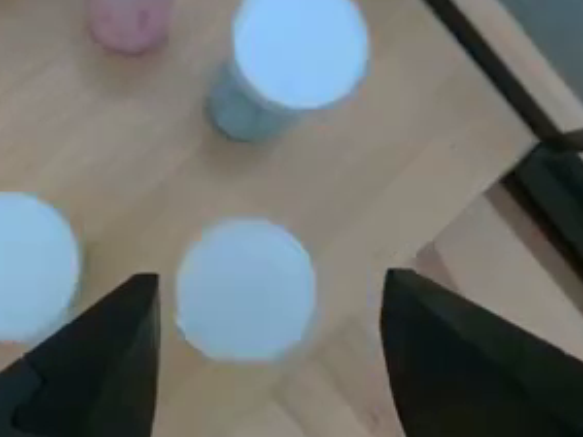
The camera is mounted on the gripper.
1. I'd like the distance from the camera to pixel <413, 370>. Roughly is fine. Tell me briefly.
Pixel <413, 370> lies at roughly 0.09 m from the camera.
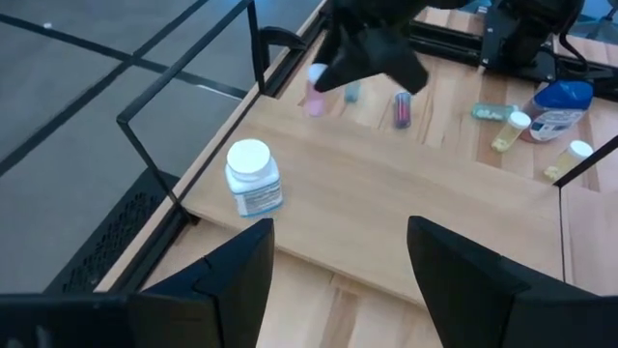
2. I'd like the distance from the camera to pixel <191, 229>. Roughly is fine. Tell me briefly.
Pixel <191, 229> lies at roughly 0.38 m from the camera.
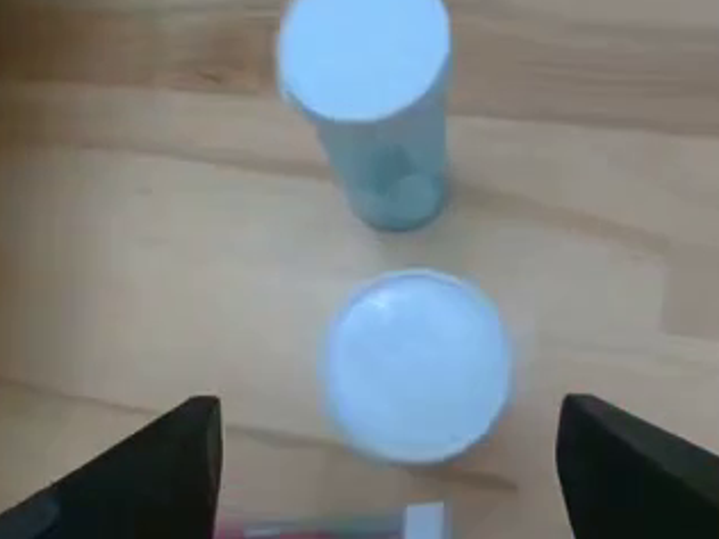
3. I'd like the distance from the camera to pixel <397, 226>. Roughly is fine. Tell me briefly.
Pixel <397, 226> lies at roughly 0.16 m from the camera.
